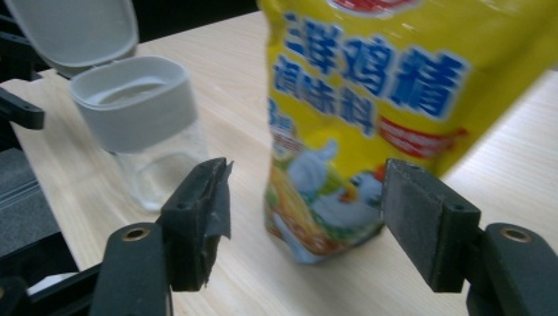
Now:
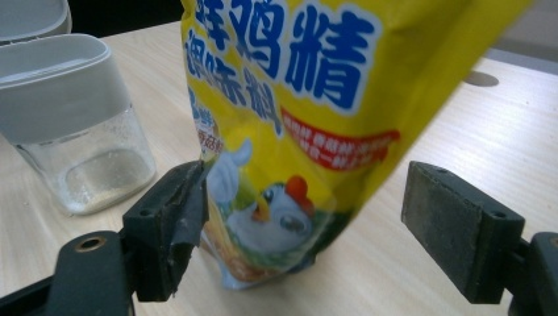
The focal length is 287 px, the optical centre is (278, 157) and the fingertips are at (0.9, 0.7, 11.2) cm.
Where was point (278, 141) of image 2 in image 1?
[367, 139]
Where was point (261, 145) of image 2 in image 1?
[346, 143]
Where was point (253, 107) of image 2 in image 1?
[341, 115]
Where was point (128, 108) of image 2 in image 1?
[198, 118]
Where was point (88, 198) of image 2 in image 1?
[161, 197]
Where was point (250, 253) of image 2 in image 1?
[332, 229]
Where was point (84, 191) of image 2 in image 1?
[156, 192]
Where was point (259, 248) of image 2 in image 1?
[342, 224]
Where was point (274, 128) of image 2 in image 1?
[361, 130]
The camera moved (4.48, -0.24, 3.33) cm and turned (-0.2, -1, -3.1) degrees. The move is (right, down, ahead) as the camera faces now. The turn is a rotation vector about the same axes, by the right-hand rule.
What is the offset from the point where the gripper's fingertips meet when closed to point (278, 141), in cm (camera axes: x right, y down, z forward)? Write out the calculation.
Same point in image 1: (367, 139)
Lens distortion: small
With the camera's turn undone = (367, 139) rotated by (0.2, 1, 3.1) degrees = (373, 143)
Disparity in x = 373 - 278 = 95 px
Pixels from centre = 373 - 278 = 95 px
Depth = (focal length × move right - pixels from centre × move ahead) / disparity = (287 × 4.48 - 95 × 3.33) / 95 = (1285.76 - 316.35) / 95 = 969.41 / 95 = 10.2 cm
Right of the camera = (x - centre x) × depth / focal length = (278 - 278) × 10.2 / 287 = 0.0 cm
Down from the camera = (y - centre y) × depth / focal length = (141 - 157) × 10.2 / 287 = -0.6 cm
Offset = (right, down, depth) - fingertips = (0.0, -0.6, 10.2) - (0.9, 0.7, 11.2) = (-0.9, -1.3, -1.0) cm
Between the fingers? maybe
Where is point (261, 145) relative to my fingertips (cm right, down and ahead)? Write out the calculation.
Same point in image 1: (346, 143)
Lens distortion: small
With the camera's turn undone = (346, 143) rotated by (0.2, 1, 3.1) degrees = (352, 146)
Disparity in x = 352 - 261 = 91 px
Pixels from centre = 352 - 278 = 74 px
Depth = (focal length × move right - pixels from centre × move ahead) / disparity = (287 × 4.48 - 74 × 3.33) / 91 = (1285.76 - 246.42) / 91 = 1039.34 / 91 = 11.4 cm
Right of the camera = (x - centre x) × depth / focal length = (261 - 278) × 11.4 / 287 = -0.7 cm
Down from the camera = (y - centre y) × depth / focal length = (145 - 157) × 11.4 / 287 = -0.5 cm
Offset = (right, down, depth) - fingertips = (-0.7, -0.5, 11.4) - (0.9, 0.7, 11.2) = (-1.6, -1.2, 0.2) cm
Between the fingers? maybe
